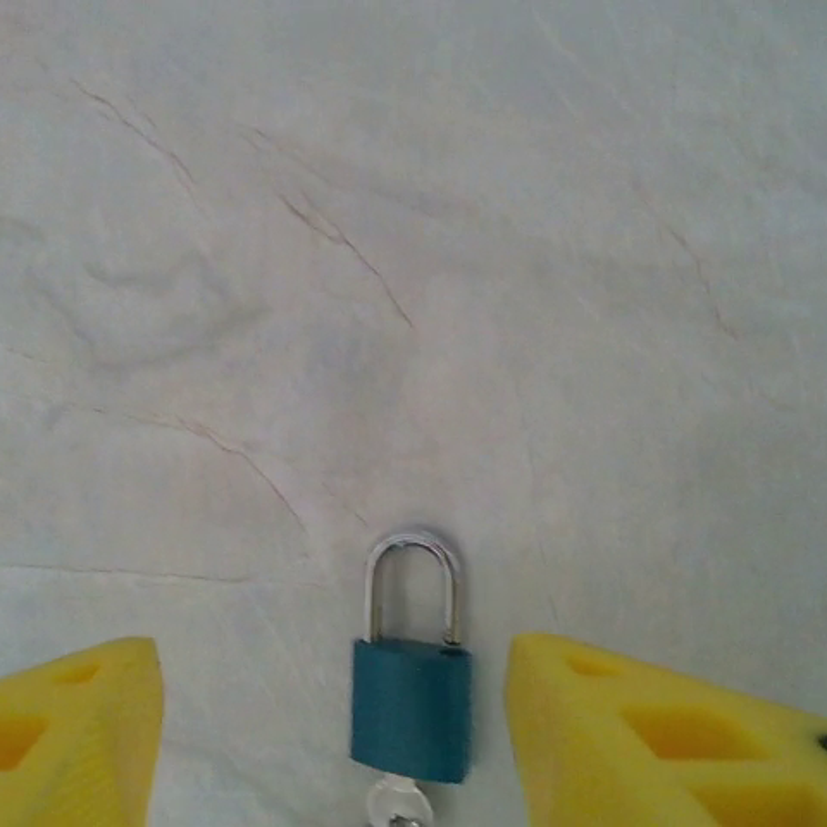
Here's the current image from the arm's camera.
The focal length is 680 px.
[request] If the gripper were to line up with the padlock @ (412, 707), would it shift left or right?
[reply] The answer is right.
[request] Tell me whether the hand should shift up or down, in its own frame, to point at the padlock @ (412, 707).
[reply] It's down.
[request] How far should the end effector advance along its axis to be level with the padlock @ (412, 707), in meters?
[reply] 0.026 m.
